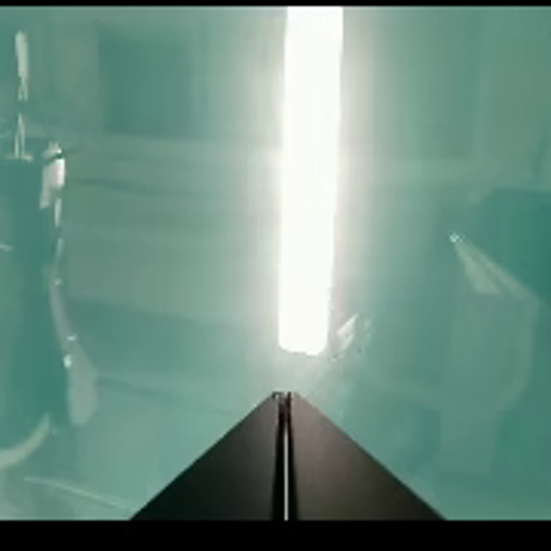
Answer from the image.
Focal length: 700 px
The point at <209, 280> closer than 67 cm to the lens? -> Yes.
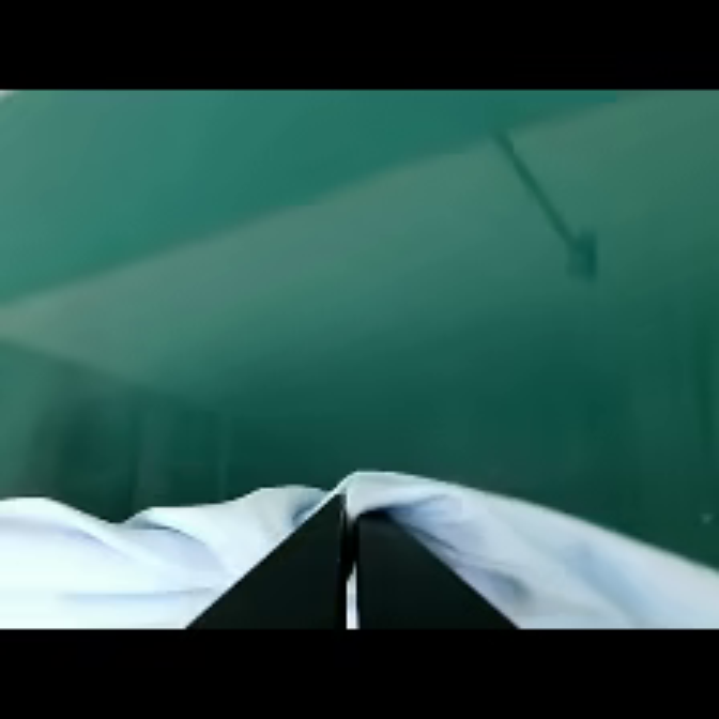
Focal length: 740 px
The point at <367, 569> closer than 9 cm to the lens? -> No.
